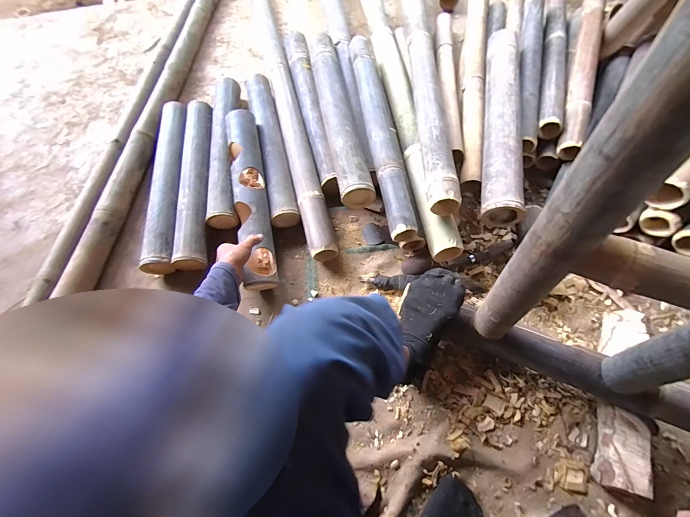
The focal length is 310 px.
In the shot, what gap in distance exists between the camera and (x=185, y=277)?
2.614 ft

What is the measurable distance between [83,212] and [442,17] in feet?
4.017

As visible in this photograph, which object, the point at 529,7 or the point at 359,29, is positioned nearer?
the point at 529,7

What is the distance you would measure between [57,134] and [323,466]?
125.3 centimetres

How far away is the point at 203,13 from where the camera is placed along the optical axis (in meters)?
1.148

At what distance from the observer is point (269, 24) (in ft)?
3.540

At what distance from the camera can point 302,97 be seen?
92.6 cm

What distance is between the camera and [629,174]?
24.3 cm

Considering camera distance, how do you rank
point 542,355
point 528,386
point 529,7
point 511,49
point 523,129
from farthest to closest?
1. point 529,7
2. point 511,49
3. point 523,129
4. point 528,386
5. point 542,355

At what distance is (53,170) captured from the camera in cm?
92.4

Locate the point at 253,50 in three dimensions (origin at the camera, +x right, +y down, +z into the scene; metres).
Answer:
(-0.333, -0.759, 1.132)

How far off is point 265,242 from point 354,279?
0.754 ft

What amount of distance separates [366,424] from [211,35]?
136.4 centimetres

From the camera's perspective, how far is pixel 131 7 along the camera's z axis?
130.0 cm

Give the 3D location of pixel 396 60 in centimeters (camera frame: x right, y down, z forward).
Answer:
(15.7, -60.3, 95.0)

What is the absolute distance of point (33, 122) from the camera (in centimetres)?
101.3

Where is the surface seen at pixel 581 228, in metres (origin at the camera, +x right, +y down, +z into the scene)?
(0.230, -0.029, 0.303)

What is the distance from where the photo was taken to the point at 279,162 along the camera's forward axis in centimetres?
82.3

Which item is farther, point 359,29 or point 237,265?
point 359,29

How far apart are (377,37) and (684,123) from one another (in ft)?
3.430

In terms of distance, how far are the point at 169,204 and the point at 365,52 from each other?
2.299 ft

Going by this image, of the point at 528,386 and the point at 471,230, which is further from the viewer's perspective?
the point at 471,230

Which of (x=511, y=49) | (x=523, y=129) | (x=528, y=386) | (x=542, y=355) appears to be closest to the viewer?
(x=542, y=355)
